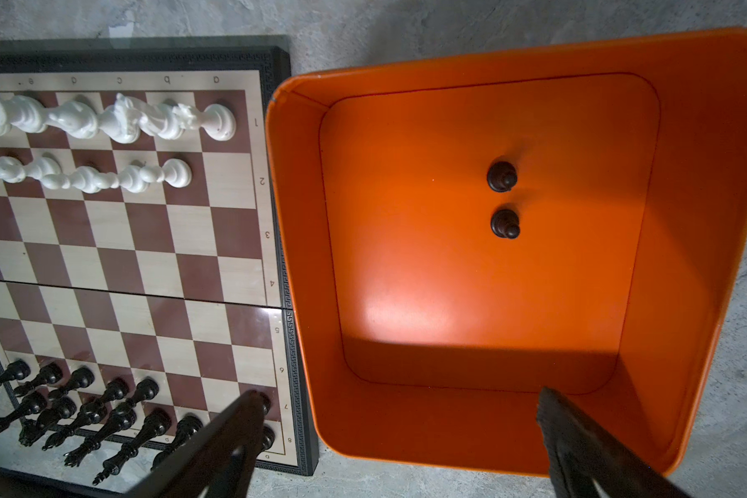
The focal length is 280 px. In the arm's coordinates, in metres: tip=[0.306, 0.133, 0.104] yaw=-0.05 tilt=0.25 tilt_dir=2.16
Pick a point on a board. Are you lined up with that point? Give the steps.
Board: pixel (137, 286)
Going straight down, the gripper lands at: (417, 287)
Offset right in the image ≈ -0.200 m
Offset up in the image ≈ -0.004 m
Image right, in the arm's axes = (cos(yaw), sin(yaw)) = (cos(-0.05), sin(-0.05)) = (0.999, -0.050)
Image up, in the arm's axes = (-sin(yaw), cos(yaw)) = (0.050, 0.999)
Move = offset right · image right + offset up · image up = -0.200 · (0.999, -0.050) + (-0.004) · (0.050, 0.999) = (-0.200, 0.006) m
Goal = tip + move = (0.306, 0.133) + (-0.200, 0.006) = (0.106, 0.139) m
Distance to move = √((-0.200)² + 0.006²) = 0.200 m
Lined up (within 0.02 m)? 0.200 ≥ 0.02, so no
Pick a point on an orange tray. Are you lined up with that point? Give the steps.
Orange tray: pixel (447, 317)
Going straight down, the gripper lands at: (417, 287)
Offset right in the image ≈ 0.020 m
Offset up in the image ≈ -0.019 m
Image right, in the arm's axes = (cos(yaw), sin(yaw)) = (cos(-0.05), sin(-0.05)) = (0.999, -0.050)
Image up, in the arm's axes = (-sin(yaw), cos(yaw)) = (0.050, 0.999)
Move = offset right · image right + offset up · image up = 0.020 · (0.999, -0.050) + (-0.019) · (0.050, 0.999) = (0.019, -0.020) m
Goal = tip + move = (0.306, 0.133) + (0.019, -0.020) = (0.325, 0.113) m
Distance to move = √(0.019² + (-0.020)²) = 0.028 m
Lined up (within 0.02 m)? 0.028 ≥ 0.02, so no
